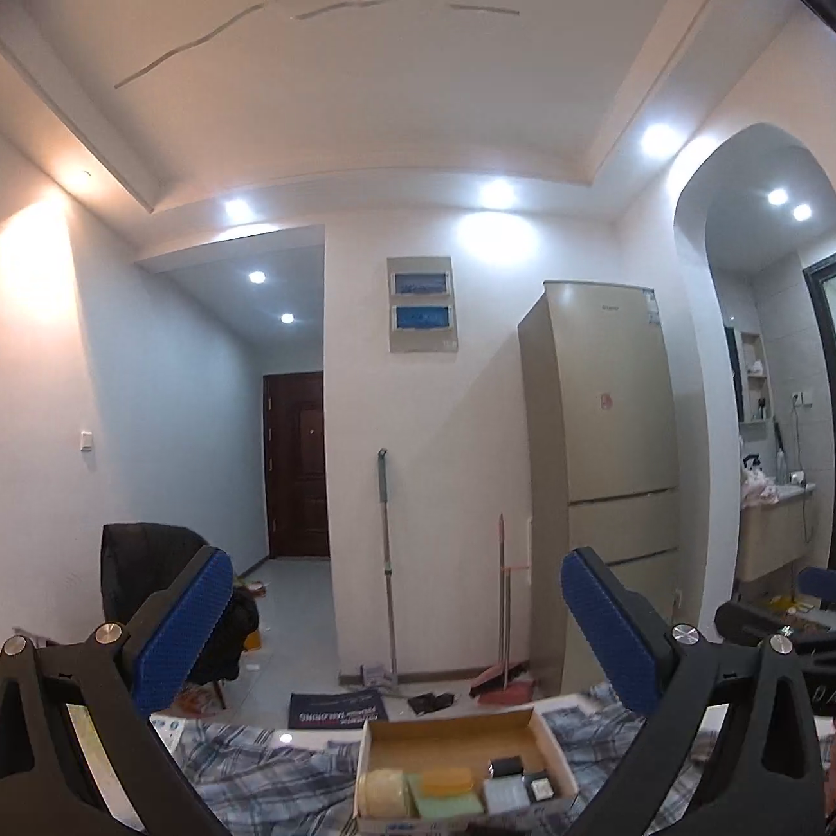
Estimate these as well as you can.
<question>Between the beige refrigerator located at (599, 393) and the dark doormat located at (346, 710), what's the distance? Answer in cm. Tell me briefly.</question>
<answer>~167.5 centimeters</answer>
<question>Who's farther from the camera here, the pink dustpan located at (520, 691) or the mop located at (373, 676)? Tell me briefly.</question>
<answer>The more distant is the mop.</answer>
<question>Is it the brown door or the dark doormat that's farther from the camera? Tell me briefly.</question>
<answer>Probably the brown door.</answer>
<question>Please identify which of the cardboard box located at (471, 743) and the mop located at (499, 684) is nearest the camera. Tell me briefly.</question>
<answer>The cardboard box is the nearer one.</answer>
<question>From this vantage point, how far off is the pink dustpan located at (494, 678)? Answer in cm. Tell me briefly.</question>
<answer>I'd estimate 146.2 centimeters.</answer>
